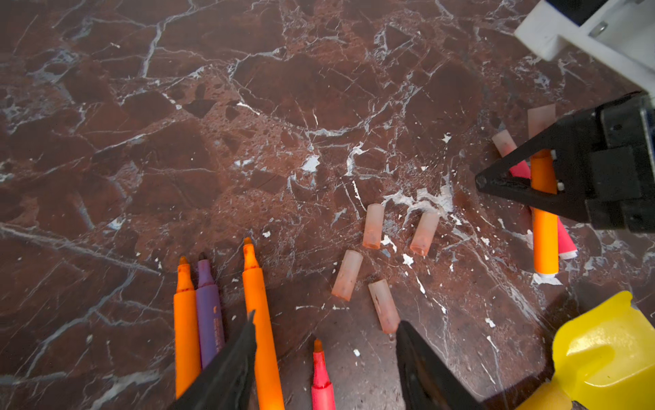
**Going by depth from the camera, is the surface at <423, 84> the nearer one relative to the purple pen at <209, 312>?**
No

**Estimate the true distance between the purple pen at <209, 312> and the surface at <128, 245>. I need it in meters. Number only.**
0.09

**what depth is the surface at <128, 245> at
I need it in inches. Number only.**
7

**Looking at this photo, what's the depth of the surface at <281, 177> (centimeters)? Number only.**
22

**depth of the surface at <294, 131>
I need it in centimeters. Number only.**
24

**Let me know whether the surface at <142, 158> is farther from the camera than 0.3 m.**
No

